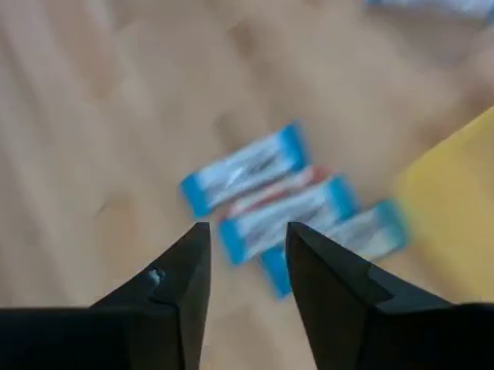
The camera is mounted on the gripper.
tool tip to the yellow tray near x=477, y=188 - 19.2 cm
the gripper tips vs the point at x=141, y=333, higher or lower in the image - higher
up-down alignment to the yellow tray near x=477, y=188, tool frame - down 2.5 cm
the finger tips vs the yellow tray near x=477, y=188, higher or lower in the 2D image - lower
